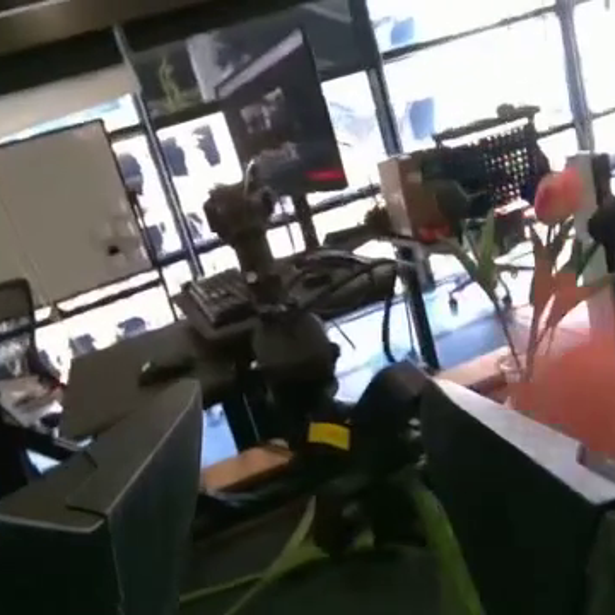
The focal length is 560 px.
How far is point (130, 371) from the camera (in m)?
1.343
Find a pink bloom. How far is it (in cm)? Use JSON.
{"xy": [559, 195], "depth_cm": 53.5}
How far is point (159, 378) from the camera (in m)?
1.213
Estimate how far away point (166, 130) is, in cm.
341.7
